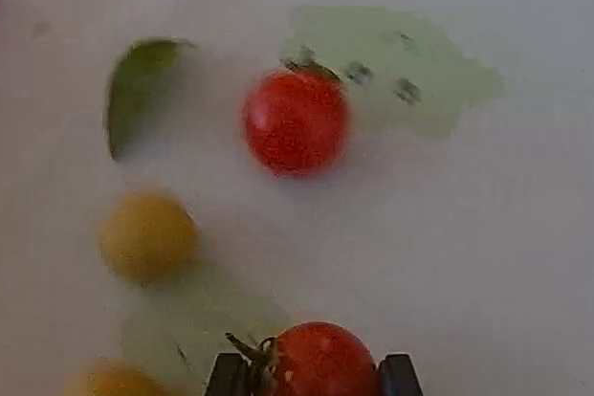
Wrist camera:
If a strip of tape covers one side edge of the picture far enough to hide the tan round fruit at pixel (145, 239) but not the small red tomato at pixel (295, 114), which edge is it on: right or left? Left.
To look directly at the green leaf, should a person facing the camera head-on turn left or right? Right.
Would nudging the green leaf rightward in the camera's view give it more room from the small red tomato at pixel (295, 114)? No.
